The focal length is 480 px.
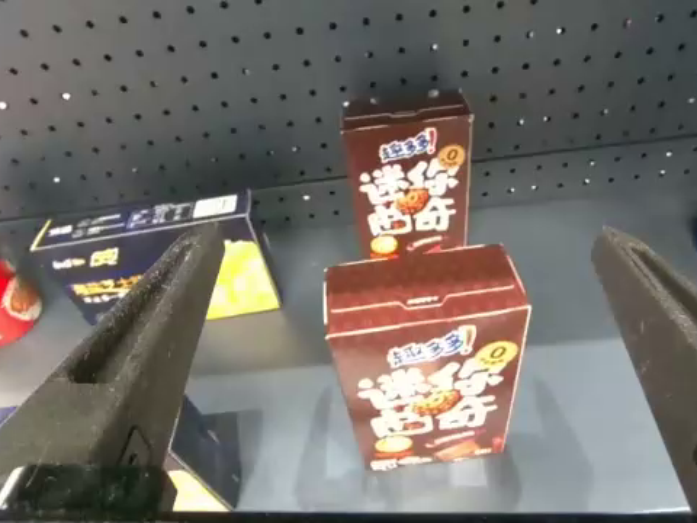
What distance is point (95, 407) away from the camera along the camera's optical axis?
0.069 meters

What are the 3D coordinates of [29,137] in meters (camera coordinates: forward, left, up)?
(0.405, 0.258, 0.101)

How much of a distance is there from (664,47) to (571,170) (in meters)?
0.120

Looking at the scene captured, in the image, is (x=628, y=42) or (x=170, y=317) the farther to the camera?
(x=628, y=42)

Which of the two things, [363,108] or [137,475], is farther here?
[363,108]

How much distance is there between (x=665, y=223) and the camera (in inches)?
17.00

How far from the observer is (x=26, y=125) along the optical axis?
1.302 ft

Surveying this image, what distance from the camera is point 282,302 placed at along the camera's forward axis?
1.393ft

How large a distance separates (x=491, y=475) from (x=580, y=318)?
14.9 centimetres

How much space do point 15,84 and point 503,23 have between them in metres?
0.368

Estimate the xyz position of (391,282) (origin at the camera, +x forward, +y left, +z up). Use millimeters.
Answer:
(217, -20, -9)

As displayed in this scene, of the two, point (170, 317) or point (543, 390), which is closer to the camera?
point (170, 317)

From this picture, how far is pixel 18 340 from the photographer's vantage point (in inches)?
16.92

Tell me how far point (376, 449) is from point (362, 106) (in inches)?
9.05

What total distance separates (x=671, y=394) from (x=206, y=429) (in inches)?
9.65

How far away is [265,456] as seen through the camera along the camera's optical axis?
32.6 cm

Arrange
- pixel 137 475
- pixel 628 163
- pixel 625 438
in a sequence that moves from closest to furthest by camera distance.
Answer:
pixel 137 475 < pixel 625 438 < pixel 628 163

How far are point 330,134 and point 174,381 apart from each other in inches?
13.93

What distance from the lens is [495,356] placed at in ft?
0.732

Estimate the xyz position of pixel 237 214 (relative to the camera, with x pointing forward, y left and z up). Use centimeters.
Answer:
(34.3, 7.7, 3.3)

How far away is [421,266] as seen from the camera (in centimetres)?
22.3

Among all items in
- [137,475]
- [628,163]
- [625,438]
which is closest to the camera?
[137,475]

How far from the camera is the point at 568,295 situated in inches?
15.33
